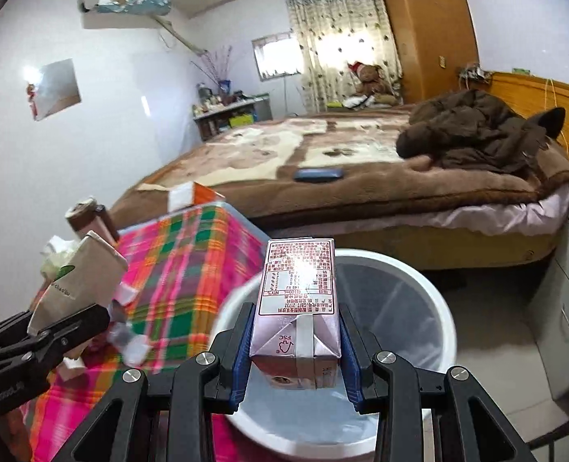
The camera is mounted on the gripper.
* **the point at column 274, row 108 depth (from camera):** 252.3cm.
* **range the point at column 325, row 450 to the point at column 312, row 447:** 0.9cm.
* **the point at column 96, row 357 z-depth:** 23.2cm.
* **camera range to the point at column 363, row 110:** 166.0cm.
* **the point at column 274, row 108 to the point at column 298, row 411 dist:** 276.3cm.
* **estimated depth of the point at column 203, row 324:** 25.9cm.
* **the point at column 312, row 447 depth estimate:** 12.7cm.
